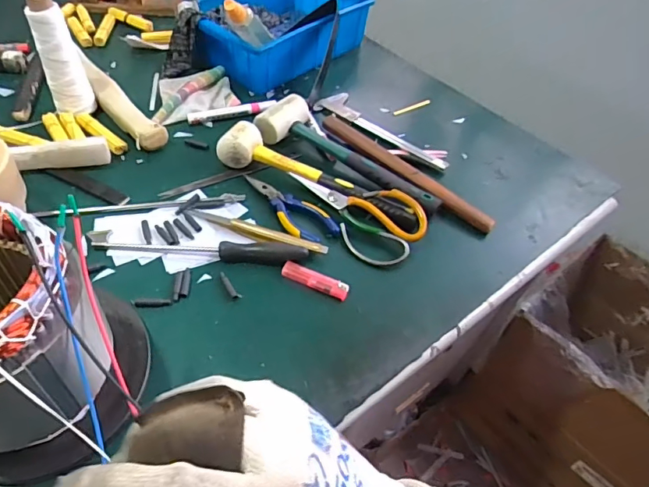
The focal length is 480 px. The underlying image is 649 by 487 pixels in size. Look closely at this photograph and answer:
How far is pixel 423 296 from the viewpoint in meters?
0.571

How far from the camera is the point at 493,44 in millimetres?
1307

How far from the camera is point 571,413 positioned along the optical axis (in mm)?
989

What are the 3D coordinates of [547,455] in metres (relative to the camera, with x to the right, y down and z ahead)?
(0.491, 0.472, 1.094)

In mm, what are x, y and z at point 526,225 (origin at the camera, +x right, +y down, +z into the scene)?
(269, -24, 671)

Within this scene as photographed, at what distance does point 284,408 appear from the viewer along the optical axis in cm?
18.8

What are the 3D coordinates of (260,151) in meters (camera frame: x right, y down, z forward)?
(-0.091, -0.127, 0.652)

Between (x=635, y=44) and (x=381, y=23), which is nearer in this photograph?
(x=635, y=44)

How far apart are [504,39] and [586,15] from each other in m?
0.304

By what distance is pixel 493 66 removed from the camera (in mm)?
1350

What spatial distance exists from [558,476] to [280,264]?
36.86 inches

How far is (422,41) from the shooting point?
152.8 centimetres

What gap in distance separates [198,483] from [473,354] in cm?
104.2

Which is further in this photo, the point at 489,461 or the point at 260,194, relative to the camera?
the point at 489,461

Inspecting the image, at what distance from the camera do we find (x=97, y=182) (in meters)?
0.630

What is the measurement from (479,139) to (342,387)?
1.999 ft

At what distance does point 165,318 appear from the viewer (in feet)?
1.640

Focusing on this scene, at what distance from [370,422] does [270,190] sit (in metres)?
0.656

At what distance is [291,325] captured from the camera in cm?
51.6

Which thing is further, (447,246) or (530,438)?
(530,438)

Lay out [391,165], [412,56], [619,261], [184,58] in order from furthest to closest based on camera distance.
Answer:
[412,56]
[619,261]
[184,58]
[391,165]

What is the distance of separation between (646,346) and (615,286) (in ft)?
0.556

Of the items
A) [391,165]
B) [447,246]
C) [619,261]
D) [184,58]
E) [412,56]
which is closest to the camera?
[447,246]
